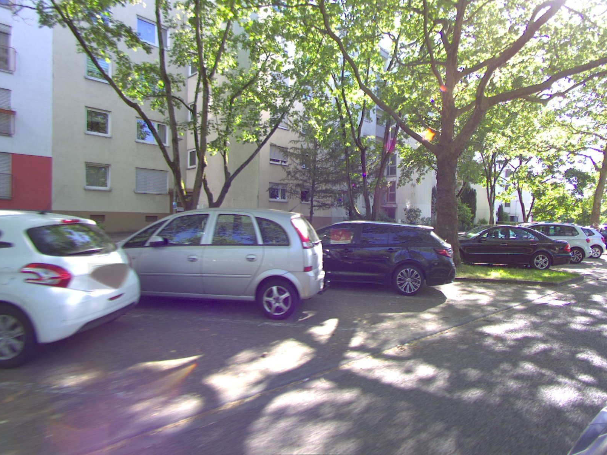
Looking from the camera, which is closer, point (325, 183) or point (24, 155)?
point (24, 155)

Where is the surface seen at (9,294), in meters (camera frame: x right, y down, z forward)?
(-2.77, 0.61, 3.63)

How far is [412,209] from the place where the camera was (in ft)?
114

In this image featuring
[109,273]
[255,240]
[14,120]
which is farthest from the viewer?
[14,120]

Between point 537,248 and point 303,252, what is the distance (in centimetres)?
994

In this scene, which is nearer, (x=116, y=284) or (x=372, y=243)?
(x=116, y=284)

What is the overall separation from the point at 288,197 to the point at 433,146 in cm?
1963

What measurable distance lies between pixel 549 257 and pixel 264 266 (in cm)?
1069

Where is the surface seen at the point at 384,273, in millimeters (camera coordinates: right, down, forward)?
(1674, 898, 7691)

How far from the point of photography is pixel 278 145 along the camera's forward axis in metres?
26.5

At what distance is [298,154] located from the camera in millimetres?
27714

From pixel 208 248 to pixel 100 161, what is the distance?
17421 millimetres

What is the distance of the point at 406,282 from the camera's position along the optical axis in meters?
7.62

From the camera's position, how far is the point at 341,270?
7.89 meters

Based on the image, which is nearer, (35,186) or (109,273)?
(109,273)

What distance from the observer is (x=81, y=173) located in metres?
19.4

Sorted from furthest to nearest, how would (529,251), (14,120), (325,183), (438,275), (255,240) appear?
(325,183)
(14,120)
(529,251)
(438,275)
(255,240)

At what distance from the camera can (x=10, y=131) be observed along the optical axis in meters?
17.4

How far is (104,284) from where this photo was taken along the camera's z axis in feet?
14.2

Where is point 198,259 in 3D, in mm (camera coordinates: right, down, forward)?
(-1584, 468, 5745)

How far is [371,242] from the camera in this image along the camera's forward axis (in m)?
7.81

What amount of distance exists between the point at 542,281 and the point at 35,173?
20.9 m

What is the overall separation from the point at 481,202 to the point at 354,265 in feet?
170
